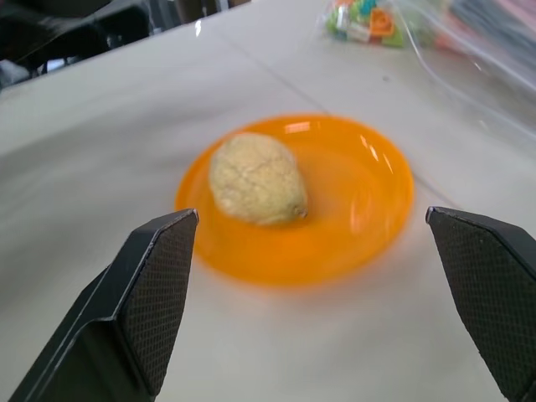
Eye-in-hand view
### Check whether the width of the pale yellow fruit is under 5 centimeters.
No.

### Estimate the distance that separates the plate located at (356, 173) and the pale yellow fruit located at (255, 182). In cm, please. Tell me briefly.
The plate located at (356, 173) and the pale yellow fruit located at (255, 182) are 10.0 centimeters apart.

